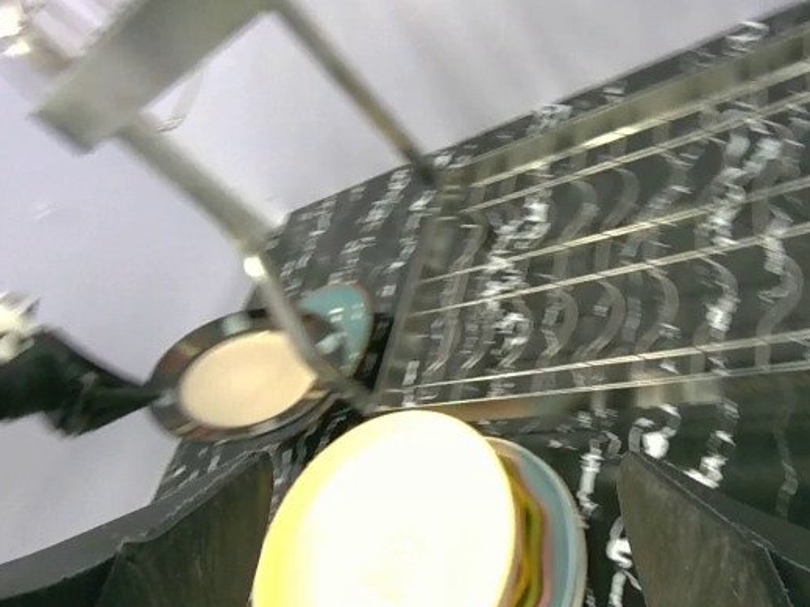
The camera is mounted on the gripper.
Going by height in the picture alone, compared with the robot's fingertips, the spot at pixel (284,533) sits lower.
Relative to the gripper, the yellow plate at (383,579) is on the left.
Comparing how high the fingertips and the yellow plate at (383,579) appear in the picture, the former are higher.
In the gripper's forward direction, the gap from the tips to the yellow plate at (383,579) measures 3.1 inches.
